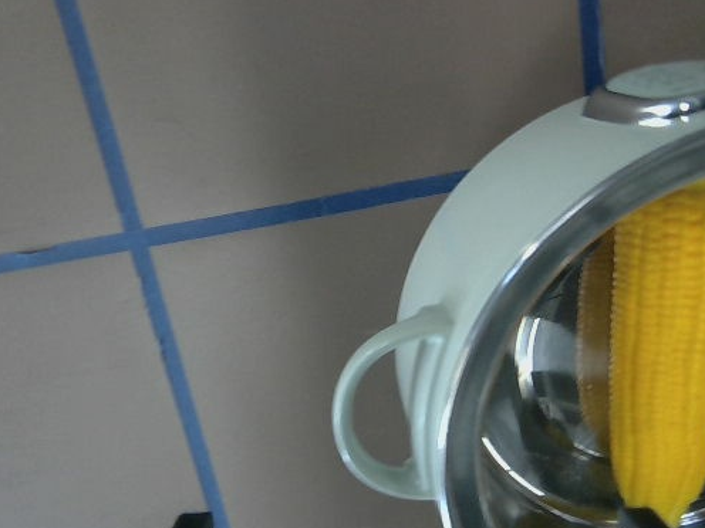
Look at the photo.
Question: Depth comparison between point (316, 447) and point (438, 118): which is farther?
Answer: point (316, 447)

